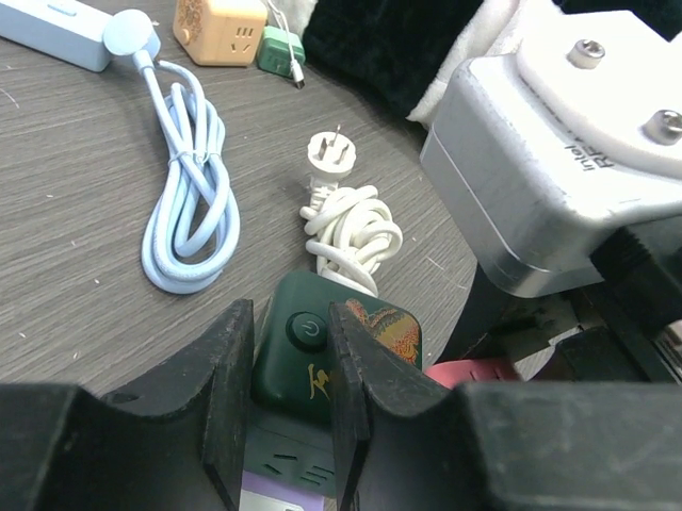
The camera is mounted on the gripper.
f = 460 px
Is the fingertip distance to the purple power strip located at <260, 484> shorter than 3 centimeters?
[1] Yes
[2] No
2
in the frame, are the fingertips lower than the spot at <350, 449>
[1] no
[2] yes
1
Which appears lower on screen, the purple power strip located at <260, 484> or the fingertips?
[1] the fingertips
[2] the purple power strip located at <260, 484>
2
